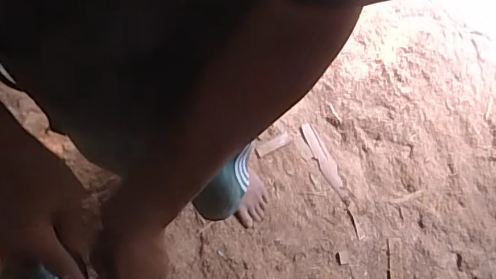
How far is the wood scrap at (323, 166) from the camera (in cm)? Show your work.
Edges: (303, 124), (344, 198)
Physical size: about 25.4 cm
Size in the image = sqrt((344 - 303)^2 + (198 - 124)^2) = 85 px
Focal length: about 440 px
Depth = focal length * physical size / size in the image = 440 * 25.4 / 85 = 131.5 cm
